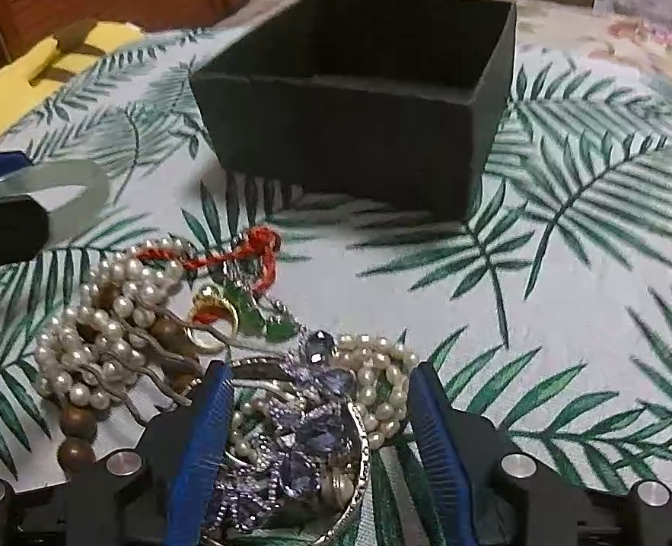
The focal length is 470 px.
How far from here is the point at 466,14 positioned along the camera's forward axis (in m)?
0.227

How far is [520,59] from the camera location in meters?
0.268

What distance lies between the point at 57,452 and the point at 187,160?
0.171 metres

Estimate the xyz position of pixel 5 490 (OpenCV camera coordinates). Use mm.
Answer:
(-57, 38, 60)

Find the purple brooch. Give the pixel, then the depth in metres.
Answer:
(301, 431), 0.112 metres

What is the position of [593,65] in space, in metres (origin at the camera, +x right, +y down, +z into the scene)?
(0.171, -0.135, 0.254)

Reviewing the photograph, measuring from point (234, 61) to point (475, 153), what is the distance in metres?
0.128

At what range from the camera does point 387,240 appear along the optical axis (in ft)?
0.617

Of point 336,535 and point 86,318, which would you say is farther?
point 86,318

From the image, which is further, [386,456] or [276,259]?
[276,259]

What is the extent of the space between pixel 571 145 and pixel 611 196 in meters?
0.040

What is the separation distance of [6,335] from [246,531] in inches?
6.10

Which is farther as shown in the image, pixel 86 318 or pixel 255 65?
pixel 255 65

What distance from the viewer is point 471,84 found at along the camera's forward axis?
251 mm

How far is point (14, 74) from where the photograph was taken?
0.537 metres

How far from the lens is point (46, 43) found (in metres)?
0.577

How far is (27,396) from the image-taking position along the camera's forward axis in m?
0.159

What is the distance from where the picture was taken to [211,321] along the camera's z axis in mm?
172
